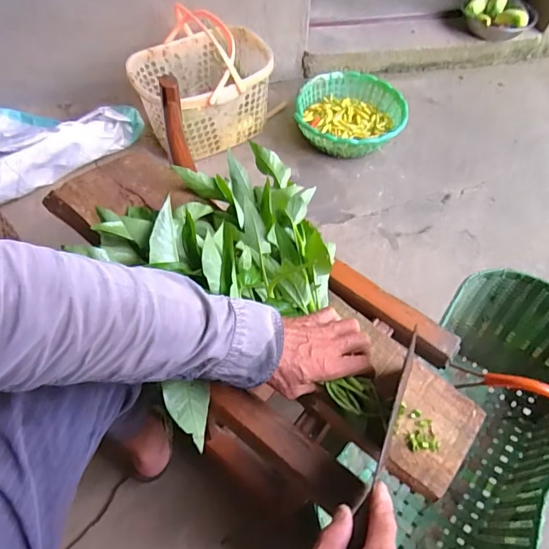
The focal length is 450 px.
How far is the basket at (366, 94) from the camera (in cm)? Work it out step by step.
Opposite edges: (294, 114), (408, 114)
Physical span ≈ 36.5 cm
Span in pixels = 408 − 294 = 114 px
Depth = focal length × physical span / span in pixels = 450 × 36.5 / 114 = 144.1 cm
